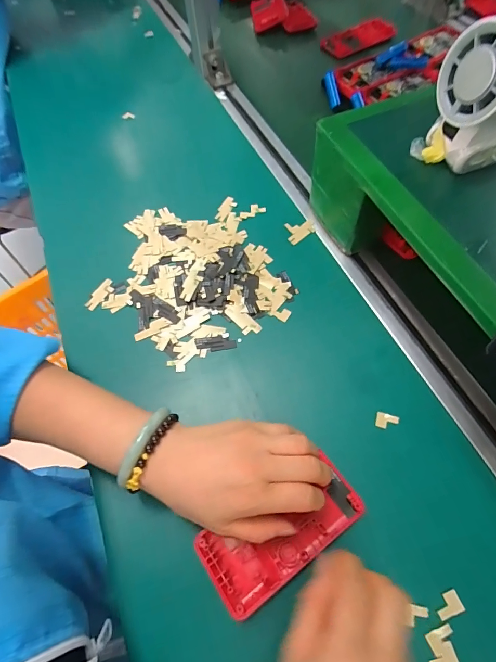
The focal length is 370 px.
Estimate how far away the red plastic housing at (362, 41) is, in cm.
62.5
